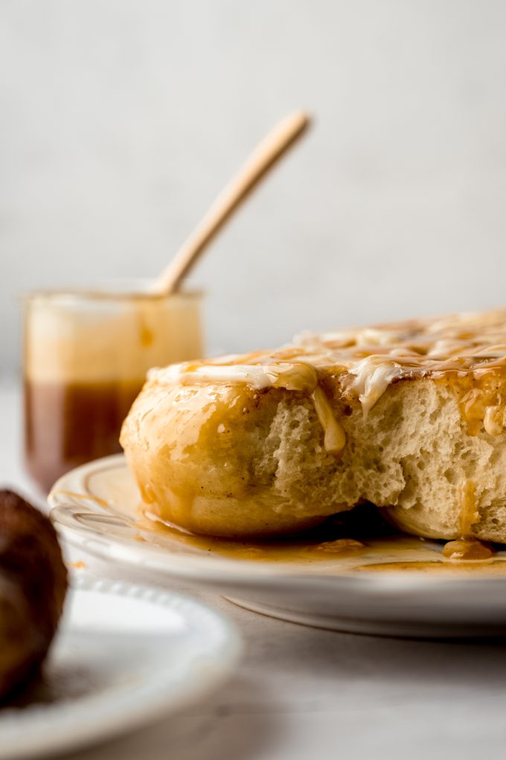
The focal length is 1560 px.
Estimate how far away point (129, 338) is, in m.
0.61
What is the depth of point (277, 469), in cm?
45.6
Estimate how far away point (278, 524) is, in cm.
45.9
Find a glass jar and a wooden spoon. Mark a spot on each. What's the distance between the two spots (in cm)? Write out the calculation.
Glass jar: at (94, 368), depth ≈ 60.7 cm
Wooden spoon: at (232, 199), depth ≈ 62.3 cm
Offset across the image ≈ 8.6 cm
Depth offset = 62.3 − 60.7 = 1.6 cm
Straight-line distance = √(offset across the image² + depth offset²) = √(8.6² + 1.6²) = 8.7 cm
